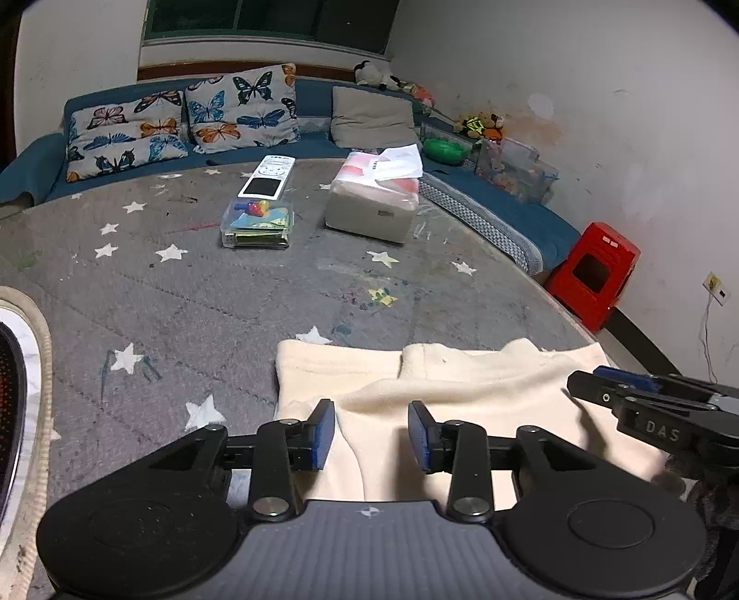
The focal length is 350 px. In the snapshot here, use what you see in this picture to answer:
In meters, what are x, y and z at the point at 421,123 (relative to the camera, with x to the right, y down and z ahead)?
(0.358, -1.428, 2.115)

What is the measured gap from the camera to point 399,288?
29.1 centimetres

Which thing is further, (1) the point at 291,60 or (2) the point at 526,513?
(1) the point at 291,60

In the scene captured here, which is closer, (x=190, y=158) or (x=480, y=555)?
(x=480, y=555)

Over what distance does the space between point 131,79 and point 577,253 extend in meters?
2.491

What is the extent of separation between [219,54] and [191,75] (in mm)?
350

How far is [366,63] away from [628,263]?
2027 mm

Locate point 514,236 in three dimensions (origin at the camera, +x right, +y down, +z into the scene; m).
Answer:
(0.596, -0.365, 1.307)

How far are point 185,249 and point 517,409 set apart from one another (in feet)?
0.951

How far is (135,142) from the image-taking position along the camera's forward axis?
111.7 cm

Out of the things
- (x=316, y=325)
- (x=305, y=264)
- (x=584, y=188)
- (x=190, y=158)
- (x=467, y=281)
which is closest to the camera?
(x=316, y=325)

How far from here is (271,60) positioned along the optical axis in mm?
1799

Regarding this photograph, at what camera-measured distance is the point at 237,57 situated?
1.647 meters

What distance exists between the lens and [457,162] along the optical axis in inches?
73.96

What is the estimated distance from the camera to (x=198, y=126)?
4.421 feet

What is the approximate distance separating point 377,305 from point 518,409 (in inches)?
5.16

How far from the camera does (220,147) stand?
1409 mm

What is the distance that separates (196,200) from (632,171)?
1.954 m

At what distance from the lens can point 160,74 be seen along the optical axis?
1.283 meters

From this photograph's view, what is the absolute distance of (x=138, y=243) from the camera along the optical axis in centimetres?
25.9

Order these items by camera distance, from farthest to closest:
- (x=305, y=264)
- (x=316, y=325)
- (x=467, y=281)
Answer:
(x=467, y=281) > (x=305, y=264) > (x=316, y=325)

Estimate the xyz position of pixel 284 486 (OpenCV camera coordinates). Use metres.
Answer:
(-0.019, 0.035, 0.066)

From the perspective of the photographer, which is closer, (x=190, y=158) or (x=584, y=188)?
(x=190, y=158)
